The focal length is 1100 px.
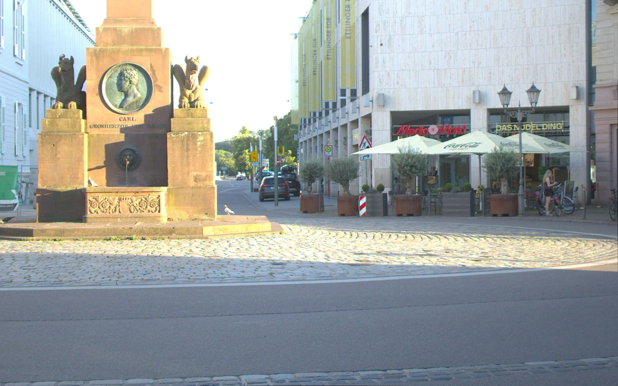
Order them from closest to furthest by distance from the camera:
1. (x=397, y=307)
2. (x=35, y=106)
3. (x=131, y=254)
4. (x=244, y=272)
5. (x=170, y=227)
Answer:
(x=397, y=307) → (x=244, y=272) → (x=131, y=254) → (x=170, y=227) → (x=35, y=106)

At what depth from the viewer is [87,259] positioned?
17019mm

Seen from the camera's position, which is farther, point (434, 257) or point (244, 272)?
point (434, 257)

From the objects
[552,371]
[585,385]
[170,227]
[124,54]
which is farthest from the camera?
[124,54]

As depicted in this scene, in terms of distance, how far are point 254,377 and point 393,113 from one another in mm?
42123

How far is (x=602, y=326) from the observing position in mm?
10707

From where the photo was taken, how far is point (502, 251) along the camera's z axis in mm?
19270

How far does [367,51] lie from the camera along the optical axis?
55.6m

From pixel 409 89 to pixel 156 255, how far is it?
33.2 meters

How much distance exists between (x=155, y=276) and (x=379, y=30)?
37.7m

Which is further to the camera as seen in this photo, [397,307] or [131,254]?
[131,254]

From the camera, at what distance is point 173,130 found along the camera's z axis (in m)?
23.2

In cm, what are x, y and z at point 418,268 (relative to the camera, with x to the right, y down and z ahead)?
(164, 115, 1613)

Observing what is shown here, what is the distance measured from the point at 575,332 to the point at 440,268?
19.4ft

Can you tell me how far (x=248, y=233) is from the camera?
21682 millimetres

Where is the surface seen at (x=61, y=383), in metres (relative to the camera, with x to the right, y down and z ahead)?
(-1.76, 1.39, 7.92)

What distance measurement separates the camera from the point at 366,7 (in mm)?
55453

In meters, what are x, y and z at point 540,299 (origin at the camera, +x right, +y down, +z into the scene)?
(2.71, 1.28, 12.79)

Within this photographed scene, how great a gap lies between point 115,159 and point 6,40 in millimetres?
31471

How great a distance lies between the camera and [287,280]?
14293 millimetres

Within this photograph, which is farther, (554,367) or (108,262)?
(108,262)

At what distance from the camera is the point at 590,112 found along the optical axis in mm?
45984

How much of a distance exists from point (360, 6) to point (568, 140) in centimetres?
1499
